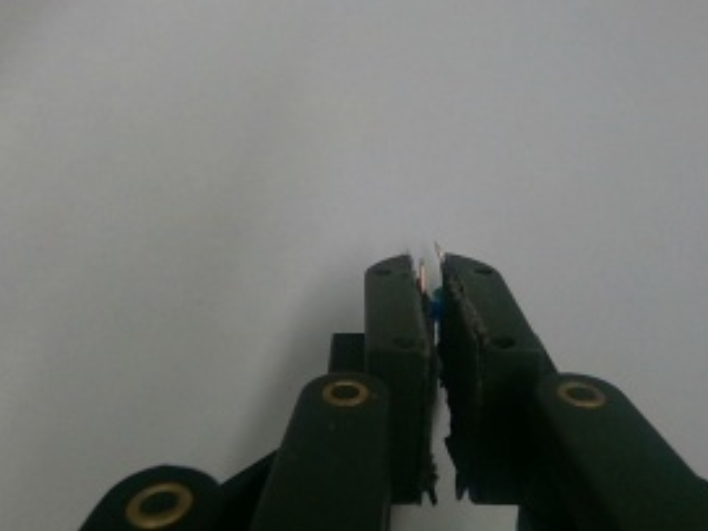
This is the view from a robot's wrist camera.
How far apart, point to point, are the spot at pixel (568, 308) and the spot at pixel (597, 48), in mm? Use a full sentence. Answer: The direct distance between the spot at pixel (568, 308) and the spot at pixel (597, 48) works out to 81 millimetres.
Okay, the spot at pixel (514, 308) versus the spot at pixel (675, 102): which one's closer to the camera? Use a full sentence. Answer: Looking at the spot at pixel (514, 308) and the spot at pixel (675, 102), the camera sits closer to the spot at pixel (514, 308).
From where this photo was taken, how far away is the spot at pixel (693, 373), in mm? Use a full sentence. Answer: Looking through the camera, the spot at pixel (693, 373) is about 122 millimetres away.
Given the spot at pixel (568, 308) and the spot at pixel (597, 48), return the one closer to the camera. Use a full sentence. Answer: Of the spot at pixel (568, 308) and the spot at pixel (597, 48), the one in front from the camera's view is the spot at pixel (568, 308).
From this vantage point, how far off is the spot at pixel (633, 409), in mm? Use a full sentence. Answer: The image puts the spot at pixel (633, 409) at a depth of 68 millimetres.
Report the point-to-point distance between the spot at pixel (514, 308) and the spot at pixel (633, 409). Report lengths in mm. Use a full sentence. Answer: From the spot at pixel (514, 308) to the spot at pixel (633, 409) it is 23 millimetres.
